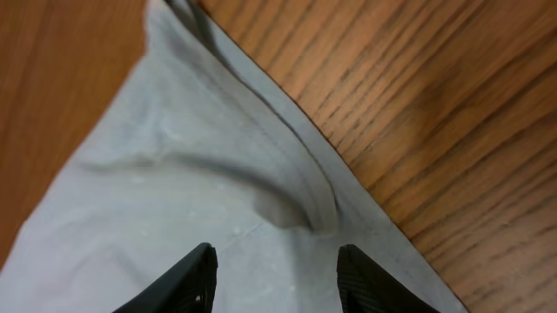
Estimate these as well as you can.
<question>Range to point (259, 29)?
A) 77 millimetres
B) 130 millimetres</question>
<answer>B</answer>
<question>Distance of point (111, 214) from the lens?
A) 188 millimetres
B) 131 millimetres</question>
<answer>A</answer>
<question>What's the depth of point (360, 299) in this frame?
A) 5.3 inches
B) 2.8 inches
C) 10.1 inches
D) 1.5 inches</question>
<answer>B</answer>
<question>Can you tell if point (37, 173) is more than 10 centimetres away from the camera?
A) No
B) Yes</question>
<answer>B</answer>
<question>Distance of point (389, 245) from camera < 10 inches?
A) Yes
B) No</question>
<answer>A</answer>
